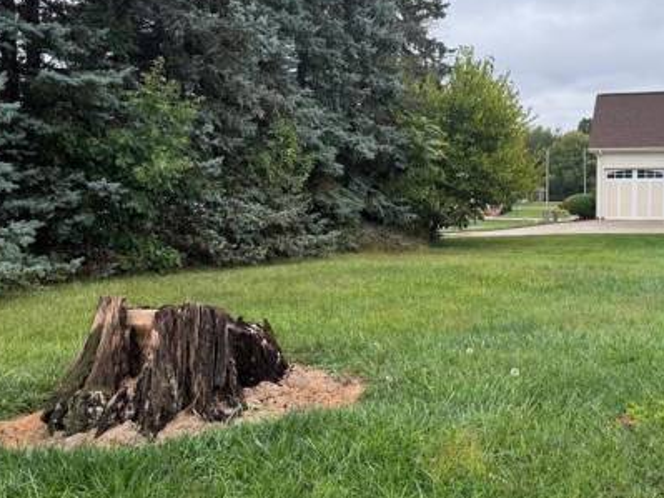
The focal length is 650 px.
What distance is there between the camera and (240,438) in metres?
3.11

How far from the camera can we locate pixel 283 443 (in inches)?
120

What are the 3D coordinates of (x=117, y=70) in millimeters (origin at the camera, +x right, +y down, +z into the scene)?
(-3177, -2704, 10387)

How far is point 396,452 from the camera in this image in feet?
9.48

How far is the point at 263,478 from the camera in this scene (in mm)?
2773

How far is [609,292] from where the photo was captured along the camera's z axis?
722 centimetres

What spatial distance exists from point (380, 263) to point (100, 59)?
17.6ft

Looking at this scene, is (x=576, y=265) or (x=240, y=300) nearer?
(x=240, y=300)

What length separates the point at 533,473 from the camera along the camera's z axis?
2638 mm

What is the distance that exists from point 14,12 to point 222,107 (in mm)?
3358

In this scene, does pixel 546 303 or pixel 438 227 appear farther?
pixel 438 227

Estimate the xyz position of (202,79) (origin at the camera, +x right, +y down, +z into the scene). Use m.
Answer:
(-2.21, -2.98, 11.79)

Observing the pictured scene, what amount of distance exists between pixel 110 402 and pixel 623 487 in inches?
95.3

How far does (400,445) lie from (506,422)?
58 centimetres

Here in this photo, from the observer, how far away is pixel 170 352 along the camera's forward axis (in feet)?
11.4

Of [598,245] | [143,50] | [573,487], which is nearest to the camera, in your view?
[573,487]

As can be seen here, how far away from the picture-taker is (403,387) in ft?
12.6

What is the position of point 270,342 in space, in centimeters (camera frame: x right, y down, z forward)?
(-35, 56, 404)

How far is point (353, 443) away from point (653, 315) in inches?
157

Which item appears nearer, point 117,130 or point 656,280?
point 656,280

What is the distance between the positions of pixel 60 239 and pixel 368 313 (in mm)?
5885

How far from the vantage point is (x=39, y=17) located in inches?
404

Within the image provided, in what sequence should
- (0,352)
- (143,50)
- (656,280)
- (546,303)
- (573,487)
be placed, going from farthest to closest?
1. (143,50)
2. (656,280)
3. (546,303)
4. (0,352)
5. (573,487)
